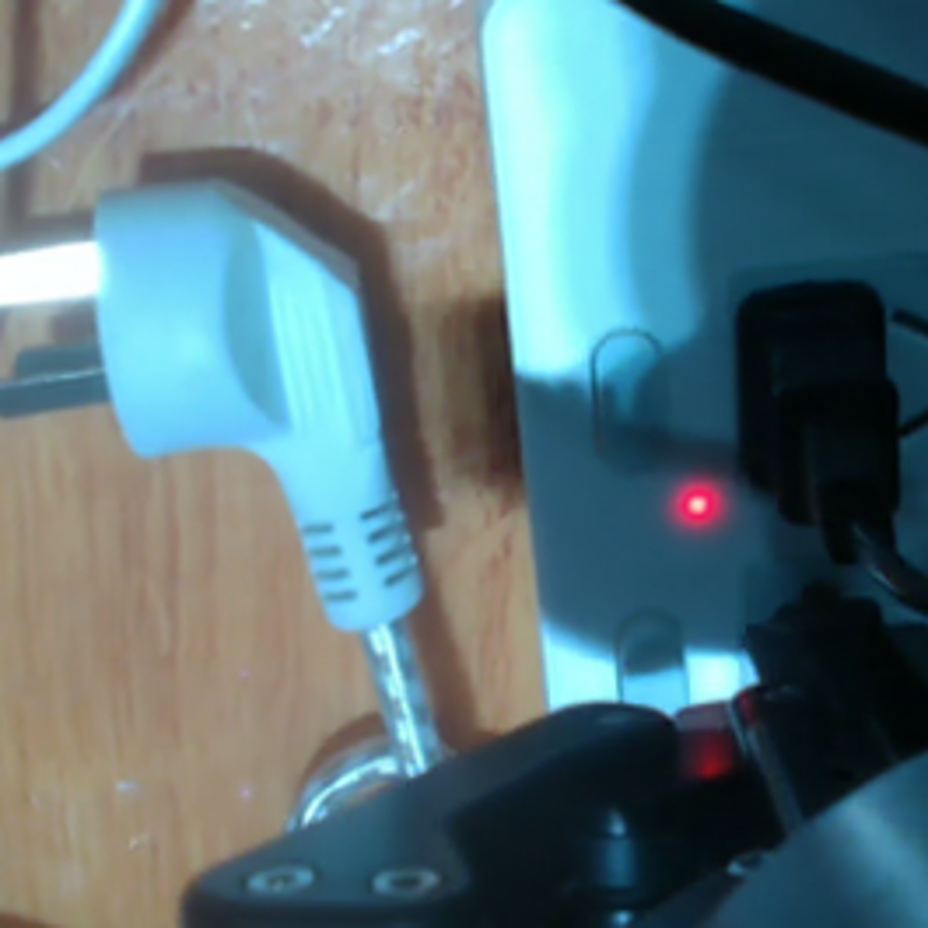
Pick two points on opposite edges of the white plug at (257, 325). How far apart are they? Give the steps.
True size ~ 3.4 cm
Edge pixels: (176, 454), (313, 238)
Size in pixels = sqrt((313 - 176)**2 + (454 - 238)**2) = 256 px
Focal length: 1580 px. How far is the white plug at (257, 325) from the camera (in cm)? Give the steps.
Distance from the camera = focal length * true size / size in pixels = 1580 * 3.4 / 256 = 21.0 cm
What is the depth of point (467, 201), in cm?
23.1
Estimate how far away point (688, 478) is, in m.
0.21
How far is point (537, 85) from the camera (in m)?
0.20
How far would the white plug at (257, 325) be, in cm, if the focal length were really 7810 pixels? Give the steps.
Distance from the camera = focal length * true size / size in pixels = 7810 * 3.4 / 256 = 103.7 cm
